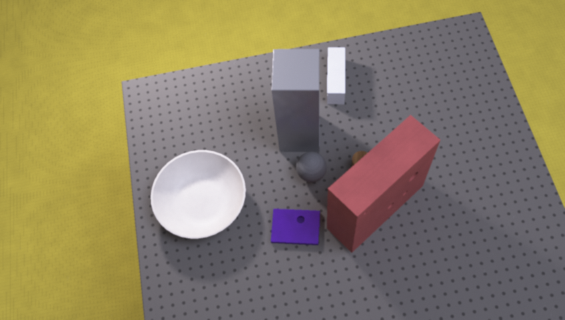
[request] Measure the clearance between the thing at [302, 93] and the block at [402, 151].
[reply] About 120mm.
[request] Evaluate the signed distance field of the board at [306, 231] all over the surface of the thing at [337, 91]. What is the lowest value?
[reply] About 230mm.
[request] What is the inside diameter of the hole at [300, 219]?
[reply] About 14mm.
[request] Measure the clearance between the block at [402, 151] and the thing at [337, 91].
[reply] About 163mm.
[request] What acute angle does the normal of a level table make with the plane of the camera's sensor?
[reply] About 64 degrees.
